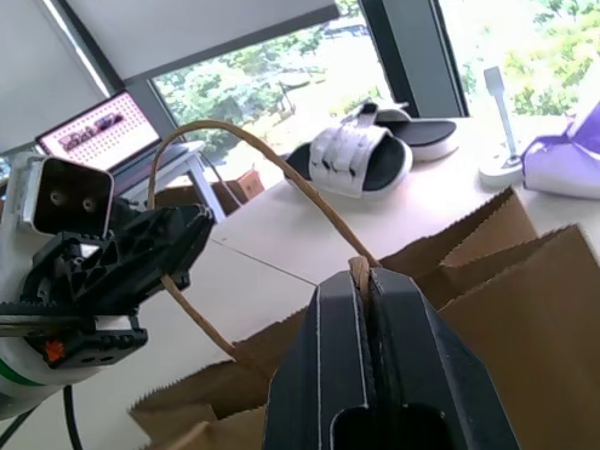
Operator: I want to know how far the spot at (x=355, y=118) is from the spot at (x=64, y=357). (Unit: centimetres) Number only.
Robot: 56.4
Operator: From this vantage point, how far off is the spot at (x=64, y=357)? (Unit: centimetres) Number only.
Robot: 21.9
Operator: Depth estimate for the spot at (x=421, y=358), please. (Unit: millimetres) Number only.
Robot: 66
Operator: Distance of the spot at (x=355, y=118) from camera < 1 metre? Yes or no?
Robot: Yes.
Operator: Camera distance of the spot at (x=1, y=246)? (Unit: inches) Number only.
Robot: 9.3
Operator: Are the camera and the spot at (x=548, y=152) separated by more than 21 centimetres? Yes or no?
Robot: Yes.
